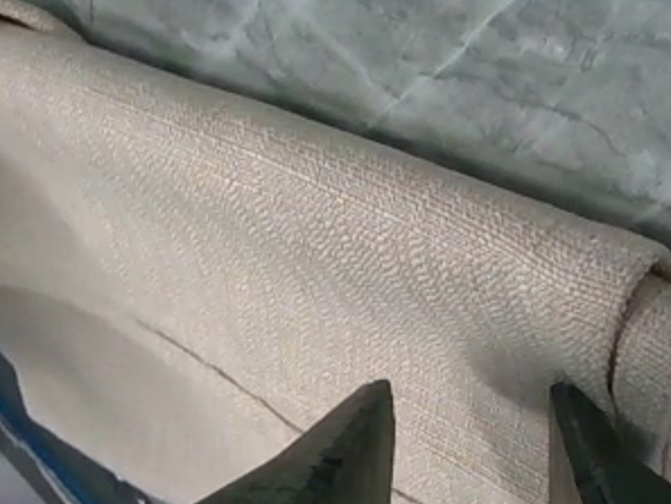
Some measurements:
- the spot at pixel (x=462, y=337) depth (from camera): 14.5 centimetres
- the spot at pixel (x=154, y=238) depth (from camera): 20.7 centimetres
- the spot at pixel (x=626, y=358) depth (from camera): 11.4 centimetres
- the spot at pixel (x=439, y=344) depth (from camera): 15.3 centimetres
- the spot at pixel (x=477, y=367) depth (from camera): 14.7 centimetres
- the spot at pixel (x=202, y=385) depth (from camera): 23.4 centimetres
